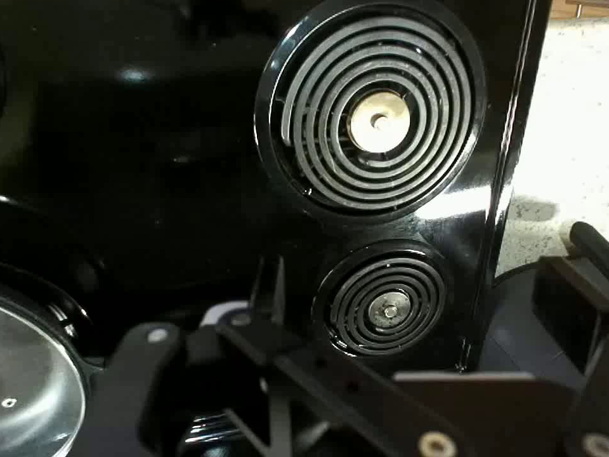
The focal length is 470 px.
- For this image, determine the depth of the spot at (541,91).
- 22.0 in
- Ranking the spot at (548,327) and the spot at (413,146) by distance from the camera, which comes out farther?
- The spot at (413,146)
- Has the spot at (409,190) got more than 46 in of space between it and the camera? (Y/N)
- N
